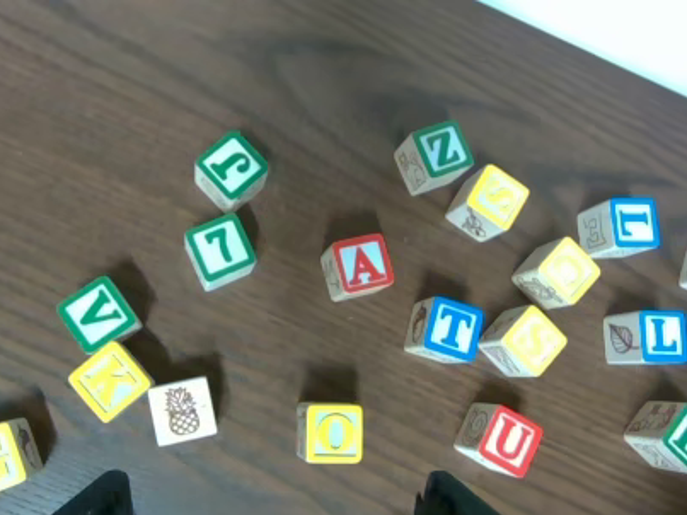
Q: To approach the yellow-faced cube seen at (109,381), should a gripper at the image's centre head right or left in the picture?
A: Left.
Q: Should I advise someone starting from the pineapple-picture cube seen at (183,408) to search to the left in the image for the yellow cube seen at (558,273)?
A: No.
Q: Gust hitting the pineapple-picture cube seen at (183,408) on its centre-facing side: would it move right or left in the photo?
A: Left.
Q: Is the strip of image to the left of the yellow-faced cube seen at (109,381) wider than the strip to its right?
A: No.
